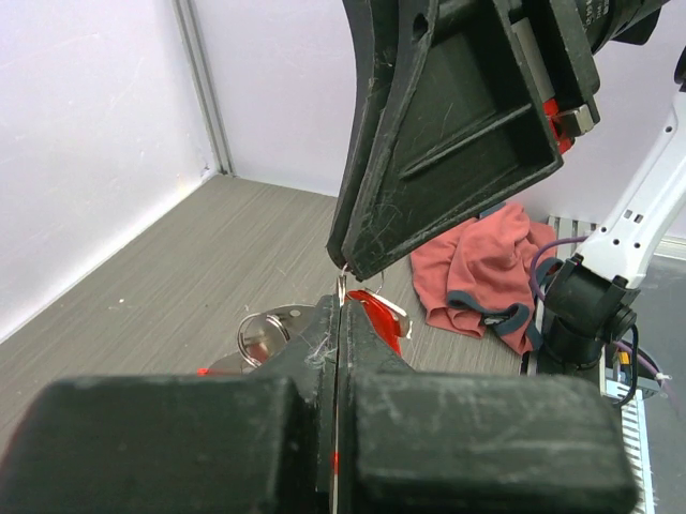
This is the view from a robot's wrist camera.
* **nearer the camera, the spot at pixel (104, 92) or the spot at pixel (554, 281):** The spot at pixel (554, 281)
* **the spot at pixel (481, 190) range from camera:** 150 millimeters
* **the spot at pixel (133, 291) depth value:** 683 millimeters
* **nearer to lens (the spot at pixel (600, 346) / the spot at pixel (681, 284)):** The spot at pixel (600, 346)
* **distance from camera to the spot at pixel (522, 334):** 540 millimeters
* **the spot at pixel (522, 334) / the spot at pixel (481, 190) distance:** 448 millimeters
